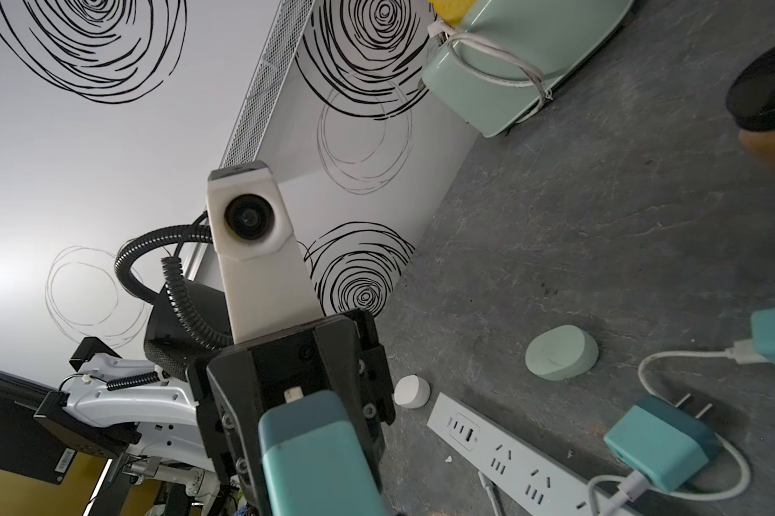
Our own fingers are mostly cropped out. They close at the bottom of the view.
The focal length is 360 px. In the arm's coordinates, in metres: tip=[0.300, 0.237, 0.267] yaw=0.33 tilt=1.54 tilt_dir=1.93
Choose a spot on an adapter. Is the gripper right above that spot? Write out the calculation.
Adapter: at (320, 487)
Spot straight below the gripper: (346, 510)
Offset right in the picture ≈ 0.003 m
Offset up in the picture ≈ -0.002 m
Picture right, in the arm's axes = (cos(yaw), sin(yaw)) = (cos(0.33), sin(0.33)) = (0.946, 0.324)
Picture up, in the arm's axes = (-sin(yaw), cos(yaw)) = (-0.324, 0.946)
Move = offset right * picture right + offset up * picture up = 0.003 * (0.946, 0.324) + (-0.002) * (-0.324, 0.946) = (0.003, -0.001) m
Goal = tip + move = (0.300, 0.237) + (0.003, -0.001) = (0.303, 0.236) m
Distance to move = sqrt(0.003^2 + (-0.001)^2) = 0.003 m
Lined up (within 0.02 m)? 0.003 < 0.02, so yes
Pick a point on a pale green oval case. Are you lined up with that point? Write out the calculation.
Pale green oval case: at (561, 353)
Spot straight below the gripper: (346, 510)
Offset right in the picture ≈ 0.096 m
Offset up in the picture ≈ 0.235 m
Picture right, in the arm's axes = (cos(yaw), sin(yaw)) = (cos(0.33), sin(0.33)) = (0.946, 0.324)
Picture up, in the arm's axes = (-sin(yaw), cos(yaw)) = (-0.324, 0.946)
Move = offset right * picture right + offset up * picture up = 0.096 * (0.946, 0.324) + 0.235 * (-0.324, 0.946) = (0.015, 0.253) m
Goal = tip + move = (0.300, 0.237) + (0.015, 0.253) = (0.315, 0.490) m
Distance to move = sqrt(0.015^2 + 0.253^2) = 0.253 m
Lined up (within 0.02 m)? 0.253 >= 0.02, so no
